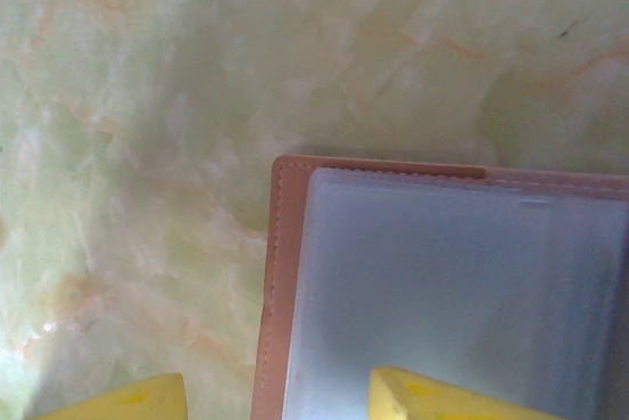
claw tip to the card holder at (447, 286) distance: 4.4 centimeters.
